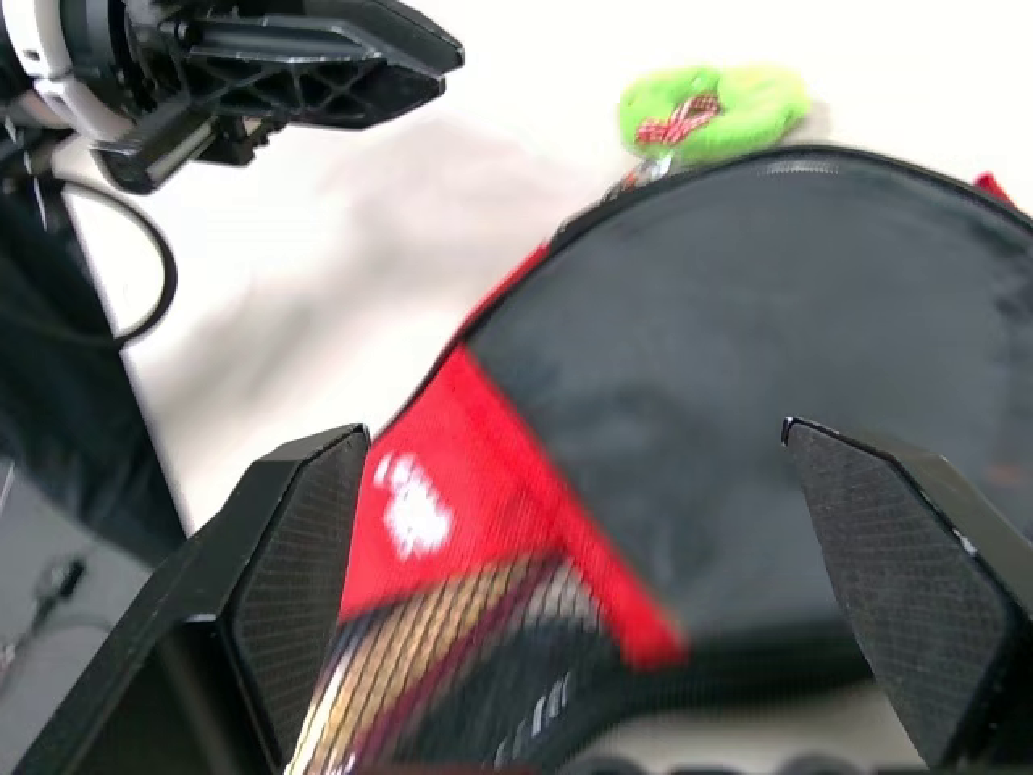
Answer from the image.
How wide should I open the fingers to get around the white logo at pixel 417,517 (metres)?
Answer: 0.017 metres.
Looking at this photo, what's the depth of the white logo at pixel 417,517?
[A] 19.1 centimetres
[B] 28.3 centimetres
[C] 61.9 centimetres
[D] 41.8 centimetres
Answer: A
